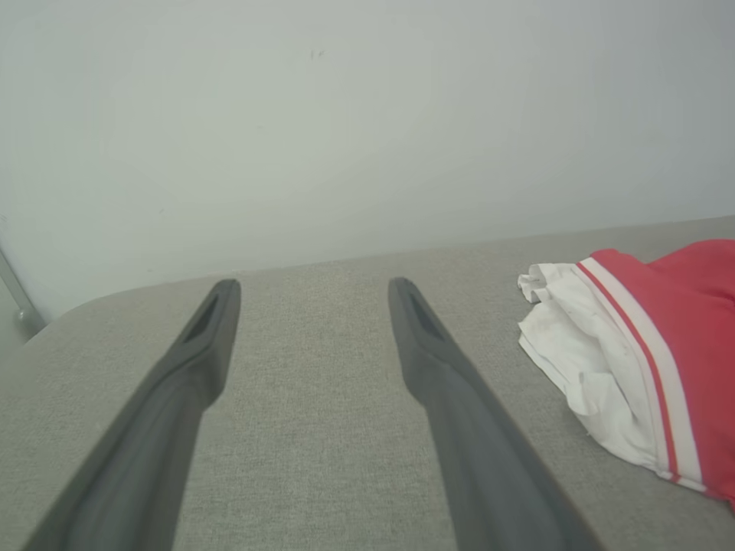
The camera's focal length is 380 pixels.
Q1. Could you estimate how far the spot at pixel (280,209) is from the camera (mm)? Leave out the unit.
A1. 652

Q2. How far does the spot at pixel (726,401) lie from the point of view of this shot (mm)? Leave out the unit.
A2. 207

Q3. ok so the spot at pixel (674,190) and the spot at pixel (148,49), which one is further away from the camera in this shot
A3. spot at pixel (674,190)

